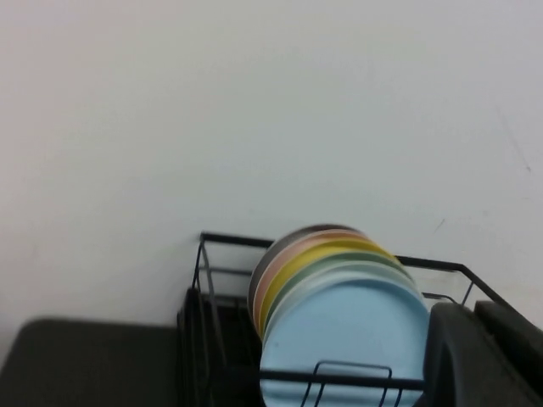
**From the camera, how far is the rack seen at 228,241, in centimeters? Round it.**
72

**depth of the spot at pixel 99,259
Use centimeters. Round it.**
71

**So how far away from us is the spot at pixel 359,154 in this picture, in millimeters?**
690

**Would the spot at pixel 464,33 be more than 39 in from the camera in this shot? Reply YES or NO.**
NO.

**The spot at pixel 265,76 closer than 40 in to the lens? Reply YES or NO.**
YES.

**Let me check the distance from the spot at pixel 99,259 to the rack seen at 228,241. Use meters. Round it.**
0.18

